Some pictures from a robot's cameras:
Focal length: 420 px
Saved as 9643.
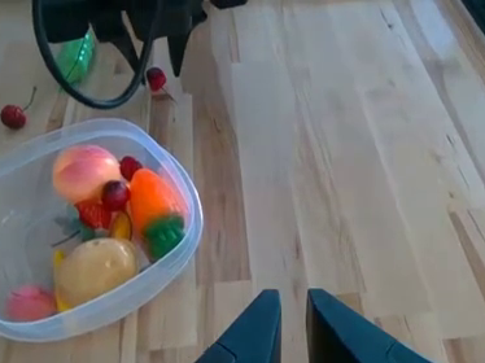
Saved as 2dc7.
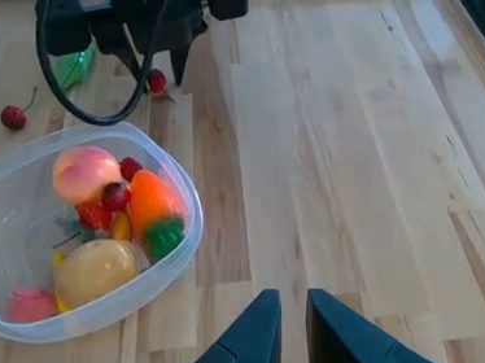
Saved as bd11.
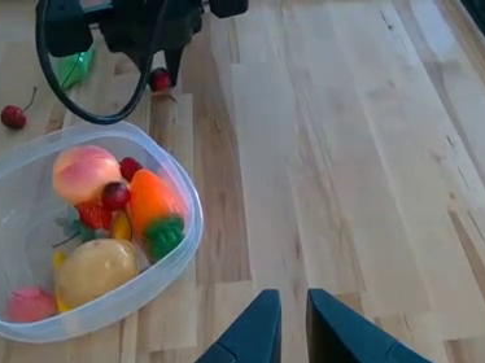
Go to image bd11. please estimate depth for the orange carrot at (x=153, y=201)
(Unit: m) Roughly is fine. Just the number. 0.33
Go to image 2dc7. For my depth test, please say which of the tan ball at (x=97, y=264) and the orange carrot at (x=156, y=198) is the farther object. orange carrot
